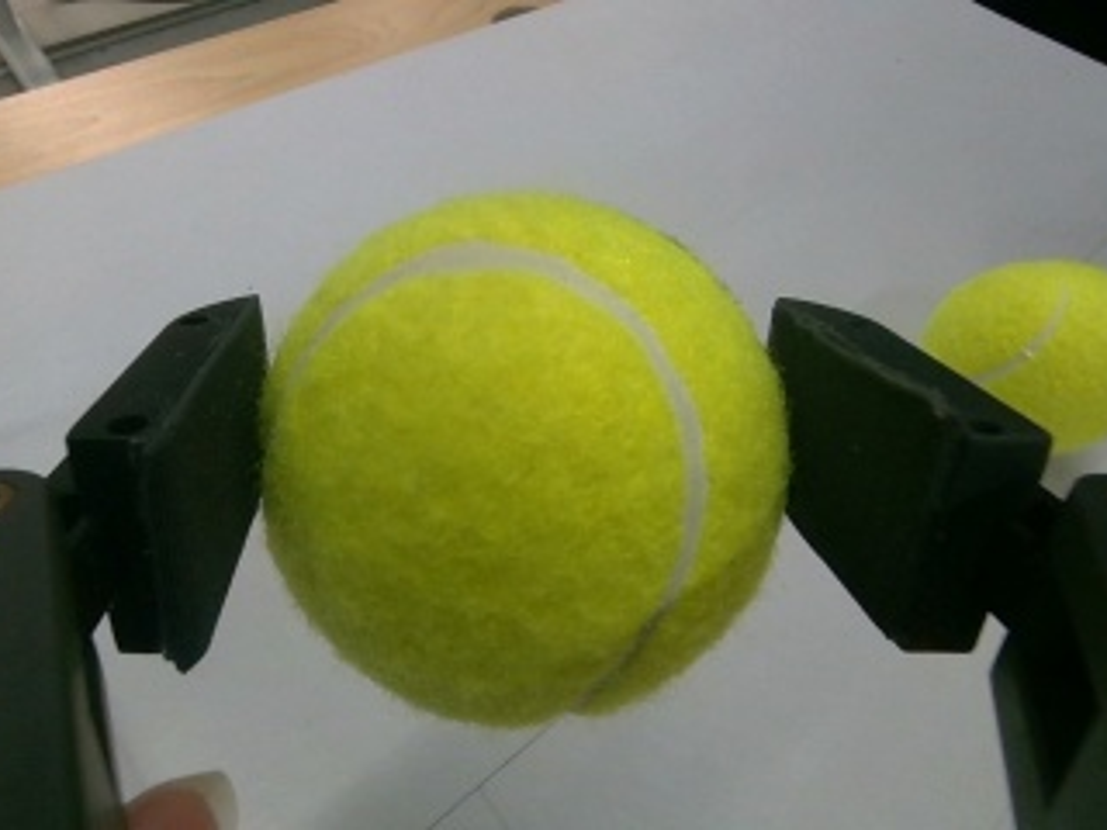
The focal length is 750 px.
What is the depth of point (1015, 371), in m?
0.235
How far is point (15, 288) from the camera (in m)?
0.279
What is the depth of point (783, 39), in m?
0.445
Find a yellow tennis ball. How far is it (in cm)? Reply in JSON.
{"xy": [527, 454], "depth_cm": 7.9}
